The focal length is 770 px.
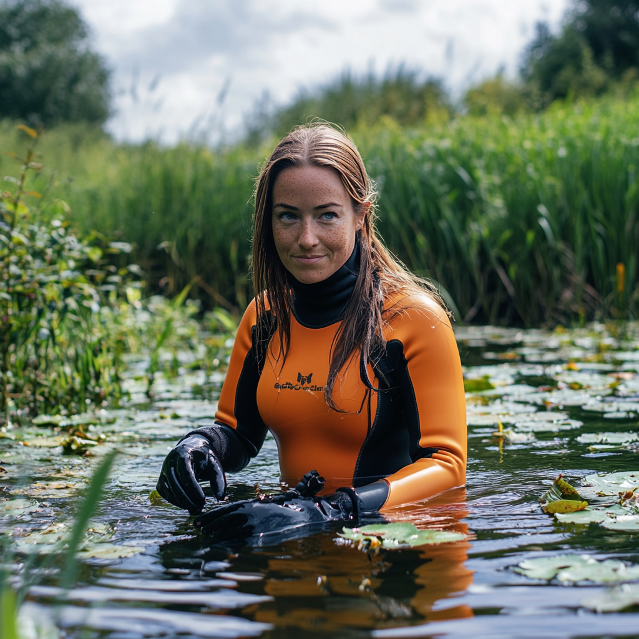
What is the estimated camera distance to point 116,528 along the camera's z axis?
6.59 feet

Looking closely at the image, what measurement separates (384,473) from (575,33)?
882 inches

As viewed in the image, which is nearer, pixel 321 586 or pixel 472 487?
pixel 321 586

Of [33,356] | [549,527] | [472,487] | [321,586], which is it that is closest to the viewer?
[321,586]

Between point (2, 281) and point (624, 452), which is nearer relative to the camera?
point (624, 452)

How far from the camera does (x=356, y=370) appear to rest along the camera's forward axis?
222 centimetres

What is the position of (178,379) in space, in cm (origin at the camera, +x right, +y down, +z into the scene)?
(-82, 35, 447)

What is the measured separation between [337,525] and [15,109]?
29469 mm

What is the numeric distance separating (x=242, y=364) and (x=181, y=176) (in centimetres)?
476

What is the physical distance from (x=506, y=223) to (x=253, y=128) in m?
4.50

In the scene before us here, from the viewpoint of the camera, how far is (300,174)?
2.17m

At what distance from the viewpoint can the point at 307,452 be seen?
7.58 feet

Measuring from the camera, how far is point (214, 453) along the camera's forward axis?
7.40ft

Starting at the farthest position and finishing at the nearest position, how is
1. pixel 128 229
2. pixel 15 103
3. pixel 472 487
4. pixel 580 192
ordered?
pixel 15 103 > pixel 128 229 > pixel 580 192 > pixel 472 487

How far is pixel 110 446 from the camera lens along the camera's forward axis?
118 inches

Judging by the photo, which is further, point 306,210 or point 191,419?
point 191,419

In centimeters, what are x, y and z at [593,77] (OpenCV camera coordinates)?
(521, -459, 1458)

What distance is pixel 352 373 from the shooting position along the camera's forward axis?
2221 millimetres

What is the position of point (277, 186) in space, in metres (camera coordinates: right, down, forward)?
(-0.12, -0.39, 2.22)

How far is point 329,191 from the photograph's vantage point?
7.10 feet

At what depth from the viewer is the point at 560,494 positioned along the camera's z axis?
2148 mm

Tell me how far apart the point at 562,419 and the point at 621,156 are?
327 cm

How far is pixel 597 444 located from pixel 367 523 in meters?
1.32
